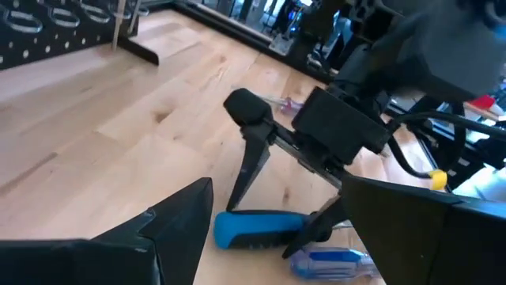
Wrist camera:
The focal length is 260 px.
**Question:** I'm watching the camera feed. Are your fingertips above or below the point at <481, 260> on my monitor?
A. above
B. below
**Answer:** A. above

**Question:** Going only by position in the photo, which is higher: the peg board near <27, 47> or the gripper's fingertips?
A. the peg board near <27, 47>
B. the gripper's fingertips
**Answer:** A. the peg board near <27, 47>

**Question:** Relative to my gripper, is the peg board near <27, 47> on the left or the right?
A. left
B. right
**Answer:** A. left

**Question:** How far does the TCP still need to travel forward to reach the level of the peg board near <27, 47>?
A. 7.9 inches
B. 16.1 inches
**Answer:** A. 7.9 inches

